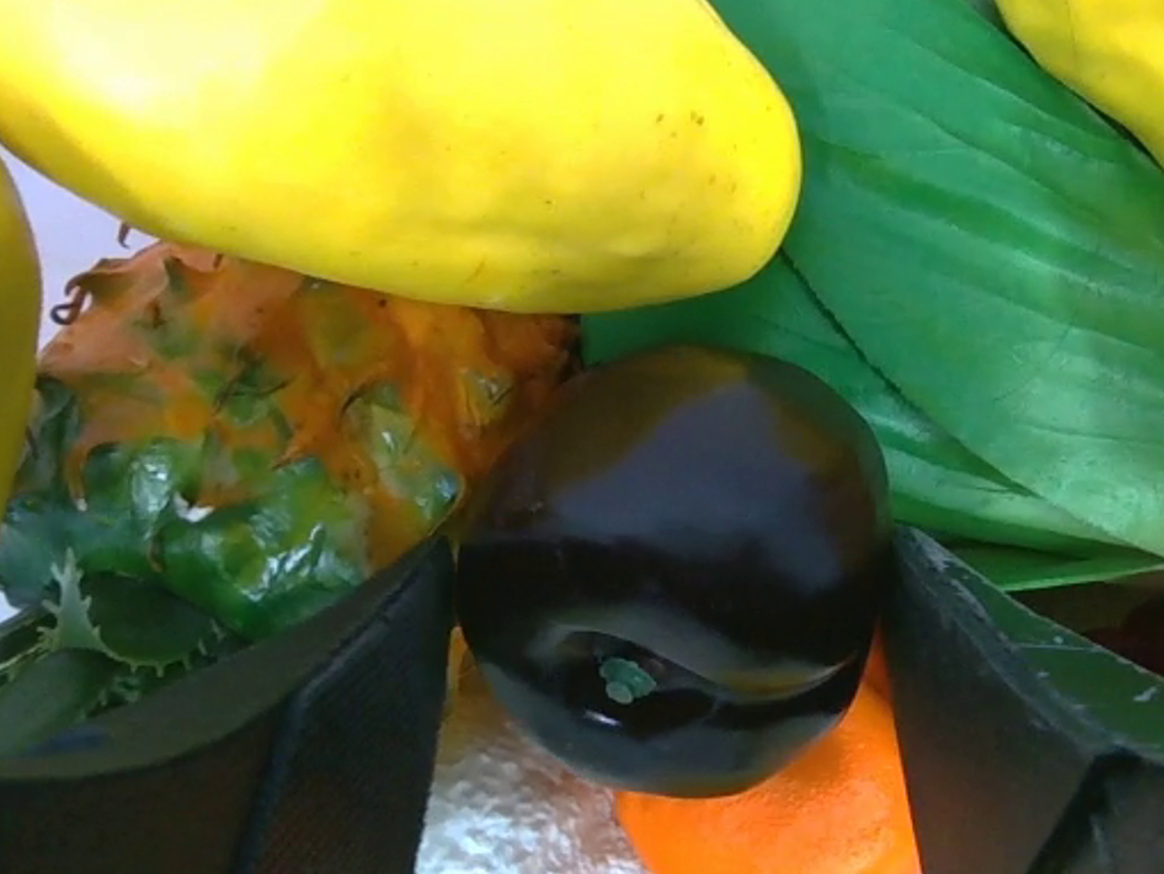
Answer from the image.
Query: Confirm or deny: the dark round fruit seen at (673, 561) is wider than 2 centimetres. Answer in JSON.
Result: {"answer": true}
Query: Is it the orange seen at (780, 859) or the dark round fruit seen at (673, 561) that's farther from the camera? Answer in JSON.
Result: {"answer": "orange"}
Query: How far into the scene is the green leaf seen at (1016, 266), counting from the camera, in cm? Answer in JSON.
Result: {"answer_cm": 15.8}
